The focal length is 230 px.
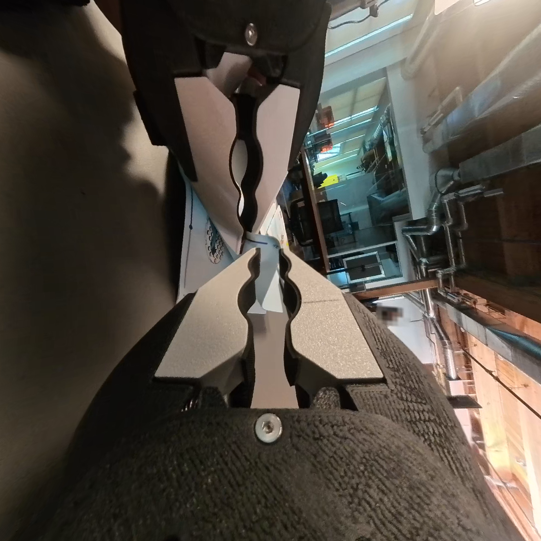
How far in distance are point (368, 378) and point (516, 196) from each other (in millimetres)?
4546

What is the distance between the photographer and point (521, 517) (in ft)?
13.991

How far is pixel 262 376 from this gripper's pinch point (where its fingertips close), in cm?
16.3

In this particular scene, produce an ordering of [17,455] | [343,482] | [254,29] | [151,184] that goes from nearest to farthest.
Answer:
[343,482] < [17,455] < [254,29] < [151,184]

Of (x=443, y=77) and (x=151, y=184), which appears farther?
(x=443, y=77)

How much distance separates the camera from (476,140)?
3.384m

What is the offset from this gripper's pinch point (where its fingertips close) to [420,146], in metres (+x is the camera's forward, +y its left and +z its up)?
(4.091, -2.806, 2.307)

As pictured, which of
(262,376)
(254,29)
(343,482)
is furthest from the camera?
(262,376)

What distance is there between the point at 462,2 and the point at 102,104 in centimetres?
484.1

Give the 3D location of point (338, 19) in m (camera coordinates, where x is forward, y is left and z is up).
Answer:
(3.485, -1.040, 3.848)

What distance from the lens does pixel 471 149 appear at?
3.520 metres

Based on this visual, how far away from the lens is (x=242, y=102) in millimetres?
121

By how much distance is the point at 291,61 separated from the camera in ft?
0.352

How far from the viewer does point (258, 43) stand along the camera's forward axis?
0.310ft

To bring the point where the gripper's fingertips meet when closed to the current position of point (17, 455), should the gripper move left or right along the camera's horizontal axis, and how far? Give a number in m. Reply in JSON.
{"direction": "left", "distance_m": 0.075}

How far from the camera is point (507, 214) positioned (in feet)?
10.325

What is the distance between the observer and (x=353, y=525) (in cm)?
3.8

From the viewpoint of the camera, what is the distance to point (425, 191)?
14.274 ft

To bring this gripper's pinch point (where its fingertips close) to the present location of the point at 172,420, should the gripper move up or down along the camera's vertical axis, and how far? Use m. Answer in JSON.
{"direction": "down", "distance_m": 0.048}

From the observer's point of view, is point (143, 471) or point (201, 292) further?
point (201, 292)

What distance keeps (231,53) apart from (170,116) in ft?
0.154

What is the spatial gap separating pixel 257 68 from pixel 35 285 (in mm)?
136

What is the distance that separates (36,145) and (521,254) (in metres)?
4.769

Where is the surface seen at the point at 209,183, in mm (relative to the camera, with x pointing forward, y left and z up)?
(119, 32, 46)

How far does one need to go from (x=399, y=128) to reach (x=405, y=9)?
1.632 metres

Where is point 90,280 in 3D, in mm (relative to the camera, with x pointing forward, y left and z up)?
(98, 78, -4)

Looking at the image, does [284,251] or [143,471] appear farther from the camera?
[284,251]
